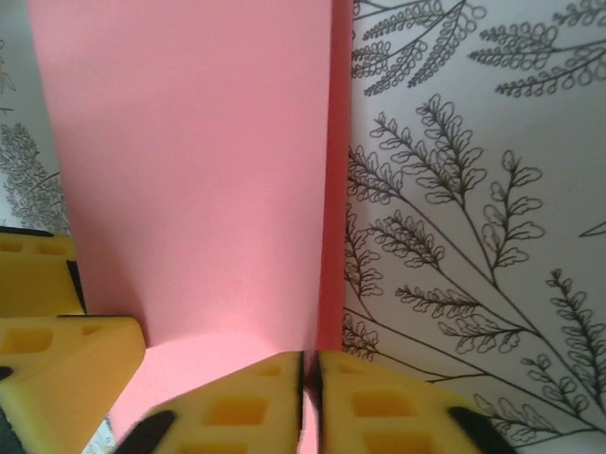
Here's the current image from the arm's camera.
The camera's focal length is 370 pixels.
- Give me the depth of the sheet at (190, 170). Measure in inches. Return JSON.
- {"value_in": 3.9}
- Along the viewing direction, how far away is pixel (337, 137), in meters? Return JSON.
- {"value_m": 0.081}
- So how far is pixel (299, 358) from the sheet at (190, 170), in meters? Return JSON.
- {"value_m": 0.055}
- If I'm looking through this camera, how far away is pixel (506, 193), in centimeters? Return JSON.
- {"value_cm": 7.0}
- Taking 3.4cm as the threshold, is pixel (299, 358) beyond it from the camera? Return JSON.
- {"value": true}
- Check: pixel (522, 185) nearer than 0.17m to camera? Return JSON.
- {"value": true}
